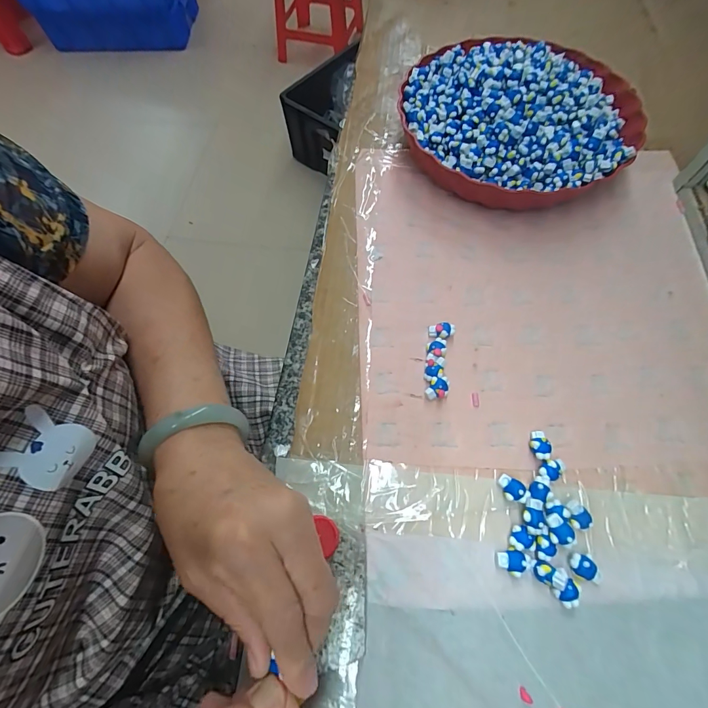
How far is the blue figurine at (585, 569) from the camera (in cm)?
24.7
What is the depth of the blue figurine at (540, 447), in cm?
28.1
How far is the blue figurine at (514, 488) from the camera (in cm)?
26.7
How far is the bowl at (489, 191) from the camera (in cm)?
38.8
